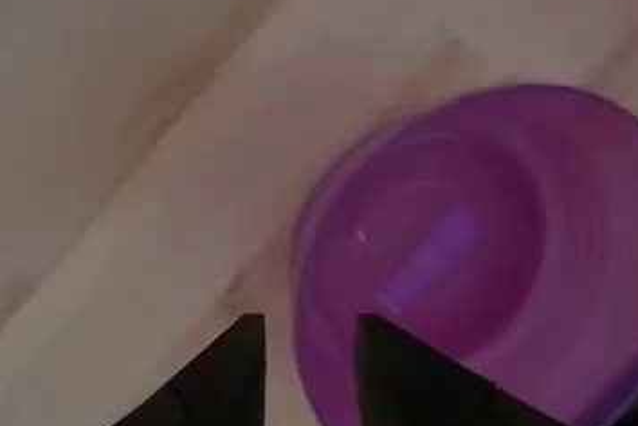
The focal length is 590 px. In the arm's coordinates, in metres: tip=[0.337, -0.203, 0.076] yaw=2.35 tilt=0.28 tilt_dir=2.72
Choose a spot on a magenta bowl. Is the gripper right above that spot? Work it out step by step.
Magenta bowl: at (492, 230)
Going straight down, the gripper lands at: (226, 240)
Gap right in the image ≈ 0.091 m
Gap up in the image ≈ 0.000 m
Image right, in the arm's axes = (cos(yaw), sin(yaw)) = (cos(2.35), sin(2.35)) = (-0.703, 0.711)
Image up, in the arm's axes = (-sin(yaw), cos(yaw)) = (-0.711, -0.703)
Move = gap right * image right + gap up * image up = 0.091 * (-0.703, 0.711) + 0.000 * (-0.711, -0.703) = (-0.064, 0.065) m
New position = tip + move = (0.337, -0.203) + (-0.064, 0.065) = (0.273, -0.138) m
Length of the move = sqrt((-0.064)^2 + 0.065^2) = 0.091 m
Lined up (within 0.02 m)? 0.091 >= 0.02, so no
